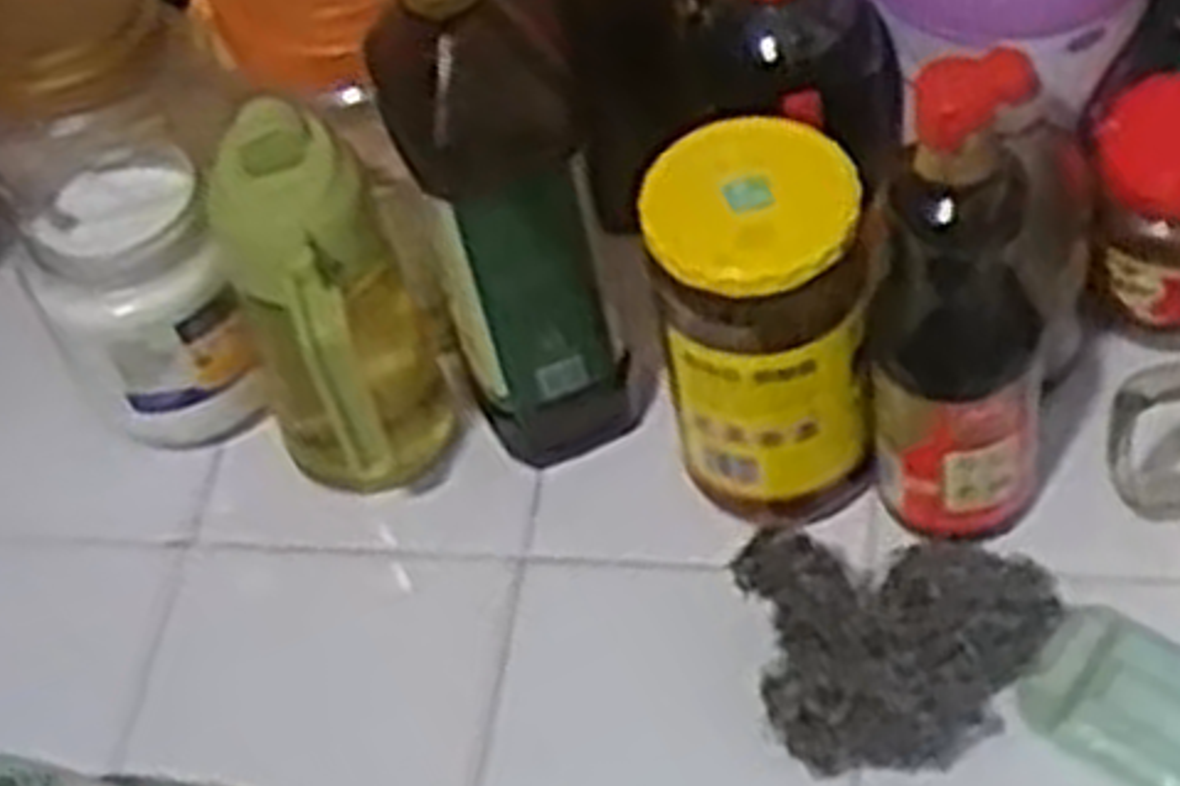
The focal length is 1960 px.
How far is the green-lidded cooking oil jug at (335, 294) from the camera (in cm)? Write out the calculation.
Edge pixels: (262, 95), (397, 491)
True span ≈ 17.3 cm
Apparent span = √((397 - 262)² + (491 - 95)²) = 418 px
Depth = focal length · true span / apparent span = 1960 · 17.3 / 418 = 81.1 cm
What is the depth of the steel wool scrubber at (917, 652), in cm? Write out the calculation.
Edge pixels: (738, 589), (1058, 592)
True span ≈ 12.8 cm
Apparent span = √((1058 - 738)² + (592 - 589)²) = 320 px
Depth = focal length · true span / apparent span = 1960 · 12.8 / 320 = 78.4 cm
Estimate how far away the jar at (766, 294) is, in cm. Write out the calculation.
Edge pixels: (745, 116), (771, 522)
True span ≈ 16.6 cm
Apparent span = √((771 - 745)² + (522 - 116)²) = 407 px
Depth = focal length · true span / apparent span = 1960 · 16.6 / 407 = 79.9 cm
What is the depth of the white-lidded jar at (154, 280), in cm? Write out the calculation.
Edge pixels: (107, 160), (195, 448)
True span ≈ 13.4 cm
Apparent span = √((195 - 107)² + (448 - 160)²) = 301 px
Depth = focal length · true span / apparent span = 1960 · 13.4 / 301 = 87.3 cm
